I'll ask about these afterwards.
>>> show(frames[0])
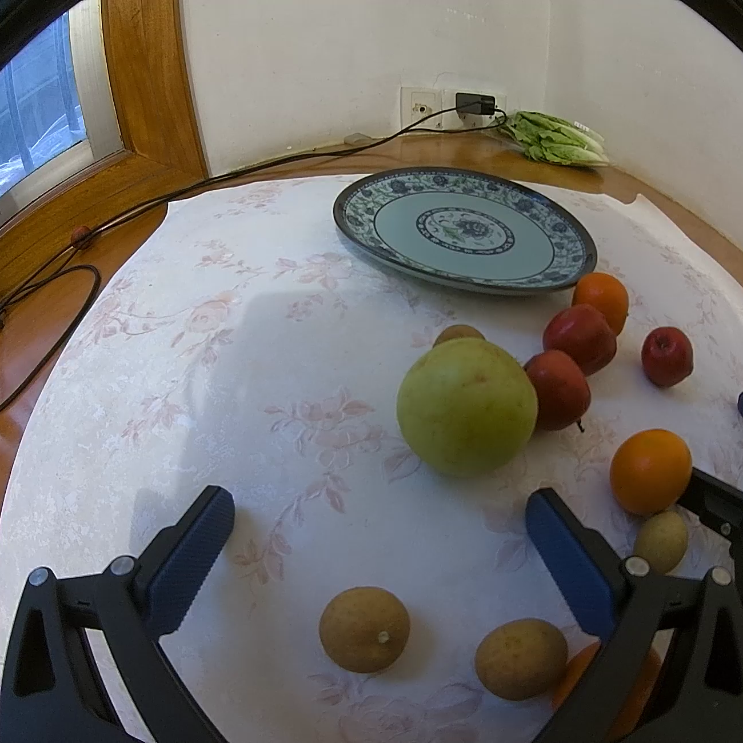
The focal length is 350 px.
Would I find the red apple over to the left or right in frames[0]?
Right
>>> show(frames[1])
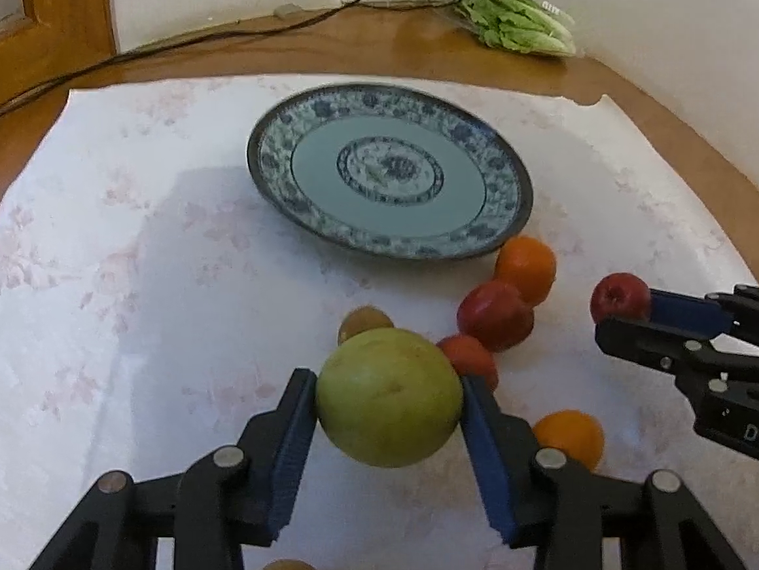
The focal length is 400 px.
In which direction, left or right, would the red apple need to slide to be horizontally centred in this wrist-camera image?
Left
